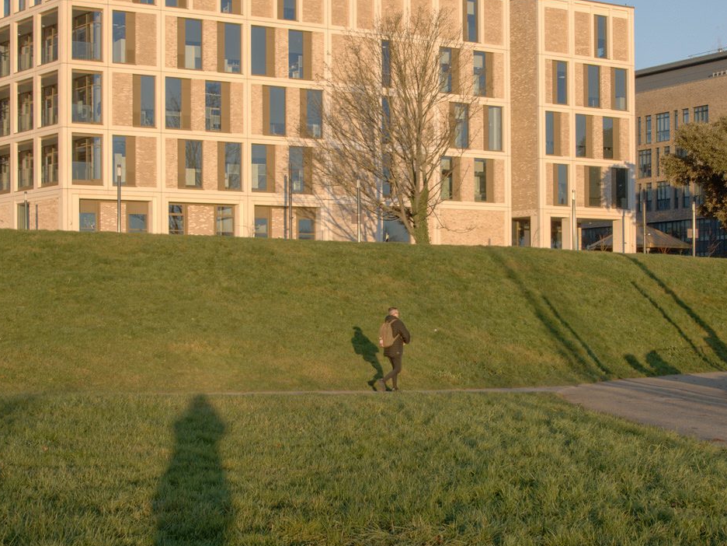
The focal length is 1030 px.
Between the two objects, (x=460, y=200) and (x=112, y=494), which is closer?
(x=112, y=494)

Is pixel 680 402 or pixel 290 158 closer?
pixel 680 402

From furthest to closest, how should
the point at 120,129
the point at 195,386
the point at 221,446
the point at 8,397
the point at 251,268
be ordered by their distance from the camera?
the point at 120,129 → the point at 251,268 → the point at 195,386 → the point at 8,397 → the point at 221,446

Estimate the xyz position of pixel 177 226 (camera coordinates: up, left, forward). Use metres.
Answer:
(2.21, 8.94, 50.10)

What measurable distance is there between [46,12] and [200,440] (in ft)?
144

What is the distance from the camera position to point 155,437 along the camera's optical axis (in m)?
11.1

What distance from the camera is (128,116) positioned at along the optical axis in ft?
162

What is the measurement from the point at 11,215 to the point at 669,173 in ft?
112

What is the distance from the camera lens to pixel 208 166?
50658 mm

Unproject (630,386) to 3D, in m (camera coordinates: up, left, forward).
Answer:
(-2.30, -5.39, 20.46)

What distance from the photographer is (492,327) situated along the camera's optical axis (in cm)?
2660

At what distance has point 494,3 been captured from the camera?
56.2 meters

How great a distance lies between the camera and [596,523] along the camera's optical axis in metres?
7.03

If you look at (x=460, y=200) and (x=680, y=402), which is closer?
(x=680, y=402)

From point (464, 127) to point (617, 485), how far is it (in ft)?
156

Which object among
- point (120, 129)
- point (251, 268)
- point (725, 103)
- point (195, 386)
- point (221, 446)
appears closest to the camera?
point (221, 446)

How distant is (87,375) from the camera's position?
20473 millimetres

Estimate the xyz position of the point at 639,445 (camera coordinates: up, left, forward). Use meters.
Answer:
(-1.78, -2.86, 10.46)

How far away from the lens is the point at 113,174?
48.9m

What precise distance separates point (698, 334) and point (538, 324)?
5.09 metres

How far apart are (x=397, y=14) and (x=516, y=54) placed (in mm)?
11317

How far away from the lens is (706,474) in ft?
28.8

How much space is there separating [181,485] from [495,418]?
5.35 metres
